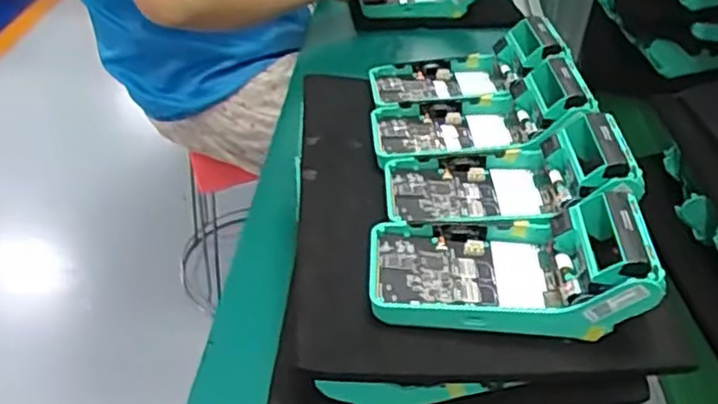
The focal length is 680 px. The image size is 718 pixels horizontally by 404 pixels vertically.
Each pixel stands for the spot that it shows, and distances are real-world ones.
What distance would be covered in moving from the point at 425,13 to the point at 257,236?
526 millimetres

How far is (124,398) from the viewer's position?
1.754 metres

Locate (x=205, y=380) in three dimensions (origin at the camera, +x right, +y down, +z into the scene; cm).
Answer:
(-11.2, 13.1, 50.0)

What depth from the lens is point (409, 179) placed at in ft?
1.697

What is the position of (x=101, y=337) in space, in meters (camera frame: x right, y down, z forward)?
(-0.729, 0.382, 1.930)

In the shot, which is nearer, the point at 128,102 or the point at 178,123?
the point at 178,123

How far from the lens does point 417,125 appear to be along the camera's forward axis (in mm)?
584

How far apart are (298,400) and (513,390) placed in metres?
0.142

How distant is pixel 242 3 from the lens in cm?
79.8

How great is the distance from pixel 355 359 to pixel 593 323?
0.478 feet

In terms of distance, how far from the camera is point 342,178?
53.3 centimetres

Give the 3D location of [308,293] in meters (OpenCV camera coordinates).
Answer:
(-0.033, 0.060, 0.446)

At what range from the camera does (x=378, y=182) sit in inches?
20.45

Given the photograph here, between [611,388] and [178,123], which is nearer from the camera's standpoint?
[611,388]

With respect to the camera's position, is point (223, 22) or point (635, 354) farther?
point (223, 22)

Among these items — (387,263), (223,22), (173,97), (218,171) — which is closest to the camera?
(387,263)

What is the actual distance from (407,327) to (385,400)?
5.1 centimetres

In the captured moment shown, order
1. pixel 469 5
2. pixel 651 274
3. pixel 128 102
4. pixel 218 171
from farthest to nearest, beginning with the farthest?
pixel 128 102 > pixel 218 171 > pixel 469 5 > pixel 651 274

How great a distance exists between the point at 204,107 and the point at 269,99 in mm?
112

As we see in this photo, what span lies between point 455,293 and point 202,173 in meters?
0.838

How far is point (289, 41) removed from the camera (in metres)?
1.125

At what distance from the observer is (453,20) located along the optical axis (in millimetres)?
990

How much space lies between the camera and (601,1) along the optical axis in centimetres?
94.6
